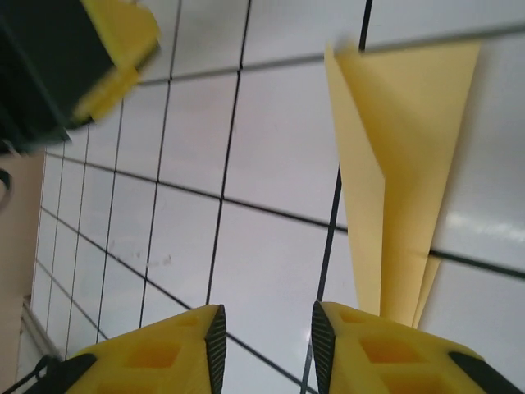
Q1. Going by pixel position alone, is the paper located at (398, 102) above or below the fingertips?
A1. above

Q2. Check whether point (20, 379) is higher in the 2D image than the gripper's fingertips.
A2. no

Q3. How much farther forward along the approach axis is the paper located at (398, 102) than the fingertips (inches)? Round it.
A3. 4 in

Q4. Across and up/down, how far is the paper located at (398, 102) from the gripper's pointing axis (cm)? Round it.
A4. right by 7 cm, up by 4 cm

